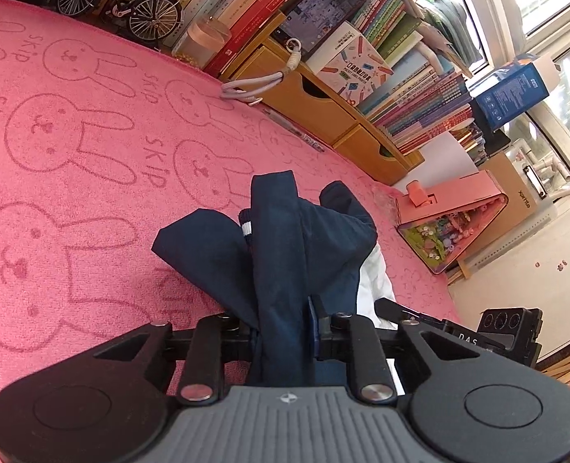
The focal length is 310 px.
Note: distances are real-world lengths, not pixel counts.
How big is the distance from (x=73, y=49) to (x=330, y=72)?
33.9 centimetres

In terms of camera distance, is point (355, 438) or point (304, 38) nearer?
point (355, 438)

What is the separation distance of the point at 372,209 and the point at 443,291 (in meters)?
0.303

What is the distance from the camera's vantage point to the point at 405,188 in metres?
0.667

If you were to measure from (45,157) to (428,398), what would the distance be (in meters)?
0.213

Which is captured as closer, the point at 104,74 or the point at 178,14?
the point at 104,74

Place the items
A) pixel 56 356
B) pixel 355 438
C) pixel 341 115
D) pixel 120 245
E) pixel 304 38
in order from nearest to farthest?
pixel 355 438 < pixel 56 356 < pixel 120 245 < pixel 304 38 < pixel 341 115

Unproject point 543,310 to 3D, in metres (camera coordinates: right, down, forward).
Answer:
(0.629, 0.195, 0.532)

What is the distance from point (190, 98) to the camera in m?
0.299

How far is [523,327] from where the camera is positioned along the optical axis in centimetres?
24.1

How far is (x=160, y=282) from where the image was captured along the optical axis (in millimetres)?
166

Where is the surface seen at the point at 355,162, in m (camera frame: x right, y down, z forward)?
(0.140, -0.136, 0.589)

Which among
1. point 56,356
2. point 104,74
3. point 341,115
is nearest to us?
point 56,356

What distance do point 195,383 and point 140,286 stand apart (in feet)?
0.359

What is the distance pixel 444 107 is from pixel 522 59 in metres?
0.324

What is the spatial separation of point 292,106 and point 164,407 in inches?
17.60

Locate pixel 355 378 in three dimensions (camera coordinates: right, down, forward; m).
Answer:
(0.017, 0.035, 0.066)

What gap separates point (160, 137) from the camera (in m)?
0.231

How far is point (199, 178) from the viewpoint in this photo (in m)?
0.243

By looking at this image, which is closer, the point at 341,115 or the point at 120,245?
the point at 120,245

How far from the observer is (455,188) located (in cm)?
57.7

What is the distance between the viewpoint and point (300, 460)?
0.041 m

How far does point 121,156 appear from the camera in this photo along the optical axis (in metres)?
0.191
